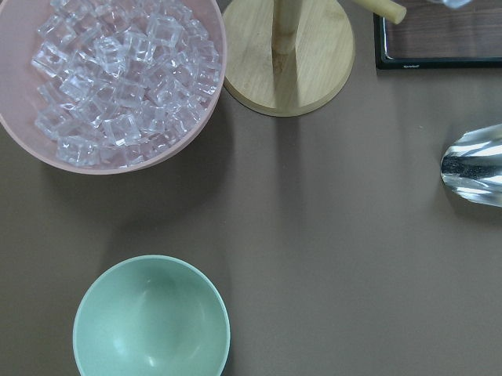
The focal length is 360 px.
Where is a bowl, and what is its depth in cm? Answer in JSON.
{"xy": [152, 317], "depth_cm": 36.9}
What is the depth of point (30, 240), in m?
0.377
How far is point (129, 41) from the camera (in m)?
0.338
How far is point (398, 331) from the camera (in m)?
0.366
